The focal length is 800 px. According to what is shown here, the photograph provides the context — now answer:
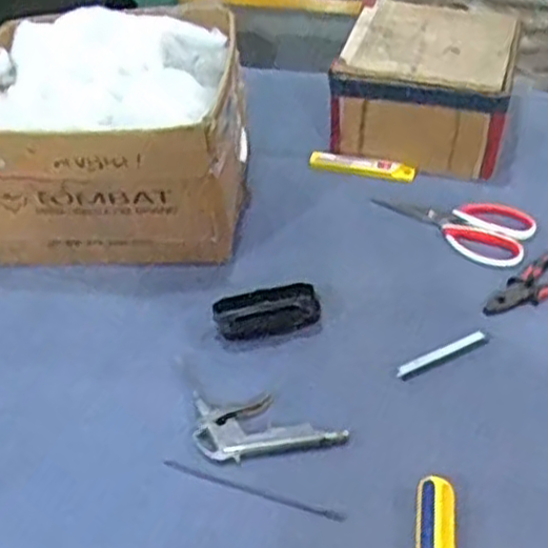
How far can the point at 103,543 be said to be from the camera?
0.69 metres

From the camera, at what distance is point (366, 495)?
2.319ft

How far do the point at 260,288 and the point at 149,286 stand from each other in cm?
12.6

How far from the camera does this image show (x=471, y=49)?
41.40 inches

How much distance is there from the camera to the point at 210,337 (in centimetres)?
85.9

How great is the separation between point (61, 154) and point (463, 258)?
0.46 m

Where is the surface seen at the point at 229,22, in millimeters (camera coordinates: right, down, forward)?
(-54, -310, 985)

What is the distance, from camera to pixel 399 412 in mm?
773

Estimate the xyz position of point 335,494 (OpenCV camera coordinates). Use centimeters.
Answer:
(5.3, 19.3, 70.6)

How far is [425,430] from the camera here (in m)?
0.76

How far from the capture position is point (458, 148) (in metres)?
1.03

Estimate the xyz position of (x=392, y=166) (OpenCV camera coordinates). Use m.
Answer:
(0.157, -0.142, 1.069)

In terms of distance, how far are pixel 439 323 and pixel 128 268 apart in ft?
1.16

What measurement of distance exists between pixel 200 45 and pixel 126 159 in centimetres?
19.4

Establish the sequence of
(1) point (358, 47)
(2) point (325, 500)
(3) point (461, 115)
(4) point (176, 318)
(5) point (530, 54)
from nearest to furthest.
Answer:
1. (2) point (325, 500)
2. (4) point (176, 318)
3. (3) point (461, 115)
4. (1) point (358, 47)
5. (5) point (530, 54)

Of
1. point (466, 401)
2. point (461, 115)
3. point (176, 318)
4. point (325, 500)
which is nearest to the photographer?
point (325, 500)

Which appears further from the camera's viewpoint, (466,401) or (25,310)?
(25,310)

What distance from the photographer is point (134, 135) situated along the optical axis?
2.582 ft

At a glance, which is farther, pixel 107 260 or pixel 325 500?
pixel 107 260

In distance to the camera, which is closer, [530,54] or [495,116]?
[495,116]

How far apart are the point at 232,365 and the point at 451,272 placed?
0.27 meters

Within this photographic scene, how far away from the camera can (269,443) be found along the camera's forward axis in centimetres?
74.7

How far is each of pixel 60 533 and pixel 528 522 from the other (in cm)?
40.8
